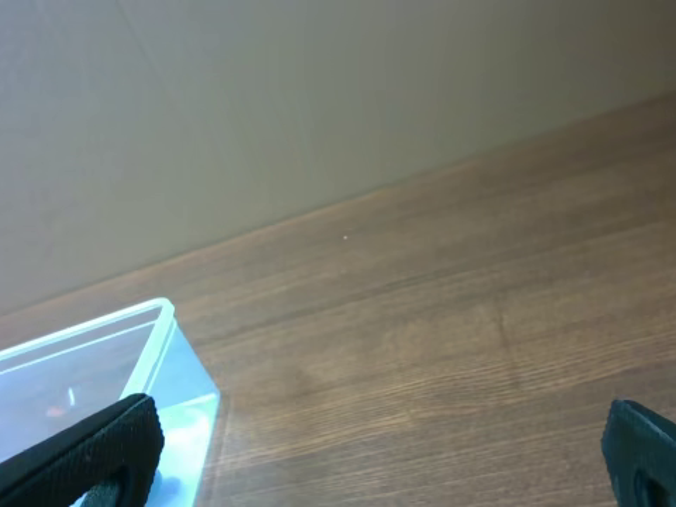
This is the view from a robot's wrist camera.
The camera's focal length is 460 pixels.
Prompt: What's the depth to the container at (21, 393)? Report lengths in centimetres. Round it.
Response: about 37 cm

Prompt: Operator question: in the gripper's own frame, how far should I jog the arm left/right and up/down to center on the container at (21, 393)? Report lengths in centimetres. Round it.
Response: left 29 cm, down 18 cm

